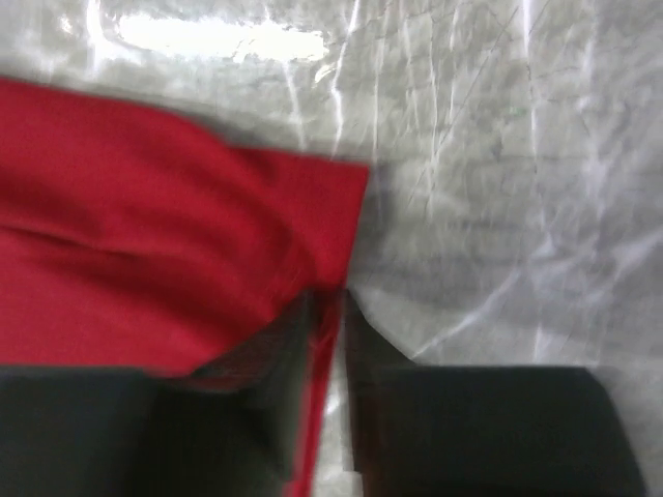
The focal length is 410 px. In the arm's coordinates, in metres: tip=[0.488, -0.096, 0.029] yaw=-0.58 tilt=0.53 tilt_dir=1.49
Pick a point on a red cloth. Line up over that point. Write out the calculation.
Red cloth: pixel (157, 242)
Spot straight below the gripper: (330, 287)
Error right in the picture ≈ -0.071 m
Error up in the picture ≈ 0.013 m
Picture right, in the arm's axes = (cos(yaw), sin(yaw)) = (cos(-0.58), sin(-0.58)) = (0.836, -0.548)
Picture up, in the arm's axes = (-sin(yaw), cos(yaw)) = (0.548, 0.836)
Move = error right × picture right + error up × picture up = -0.071 × (0.836, -0.548) + 0.013 × (0.548, 0.836) = (-0.052, 0.050) m
Target = tip + move = (0.488, -0.096) + (-0.052, 0.050) = (0.436, -0.046) m
Distance to move = √((-0.052)² + 0.050²) = 0.072 m
Lined up before the move (within 0.02 m)? 0.072 ≥ 0.02, so no
